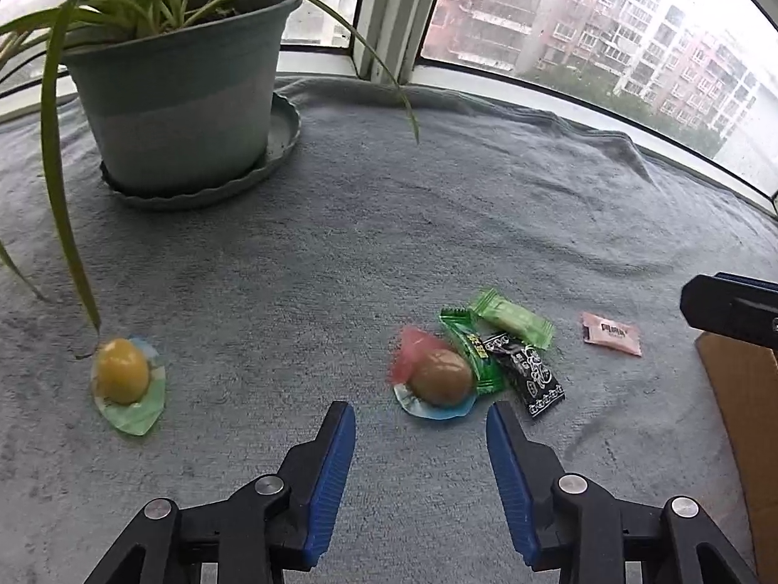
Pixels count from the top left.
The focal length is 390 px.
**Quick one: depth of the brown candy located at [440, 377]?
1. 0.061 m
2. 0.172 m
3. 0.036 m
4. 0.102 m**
2. 0.172 m

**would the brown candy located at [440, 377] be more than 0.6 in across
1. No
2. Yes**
2. Yes

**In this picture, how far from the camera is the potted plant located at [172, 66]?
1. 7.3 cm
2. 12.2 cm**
2. 12.2 cm

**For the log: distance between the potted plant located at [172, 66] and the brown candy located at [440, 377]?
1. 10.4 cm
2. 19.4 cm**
2. 19.4 cm

